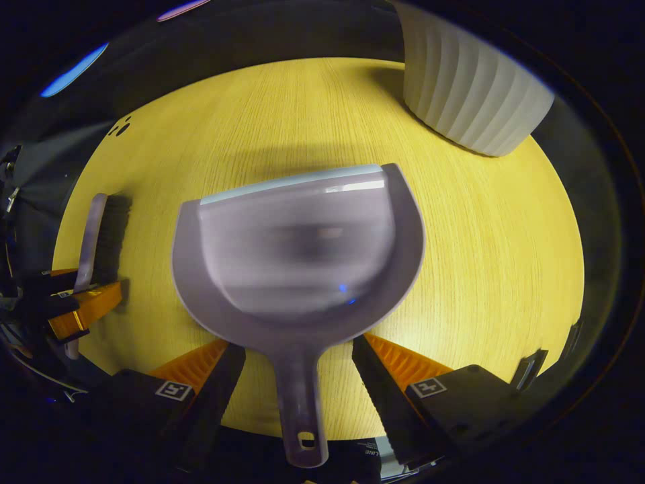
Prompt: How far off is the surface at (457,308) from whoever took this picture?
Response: Close to 156 millimetres.

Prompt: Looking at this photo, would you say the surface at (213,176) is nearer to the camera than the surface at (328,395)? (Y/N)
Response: N

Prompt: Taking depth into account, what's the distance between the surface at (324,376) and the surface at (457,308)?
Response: Somewhere around 130 millimetres.

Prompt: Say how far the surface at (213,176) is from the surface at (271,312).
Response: My estimate is 162 millimetres.

